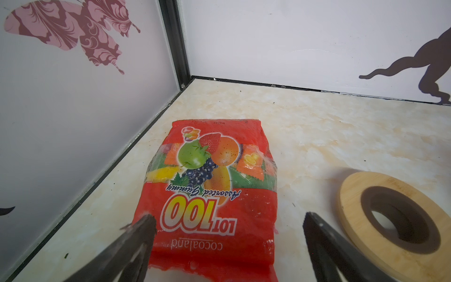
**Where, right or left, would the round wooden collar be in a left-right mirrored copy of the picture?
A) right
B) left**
B)

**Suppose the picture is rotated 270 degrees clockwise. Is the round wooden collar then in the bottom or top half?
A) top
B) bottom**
A)

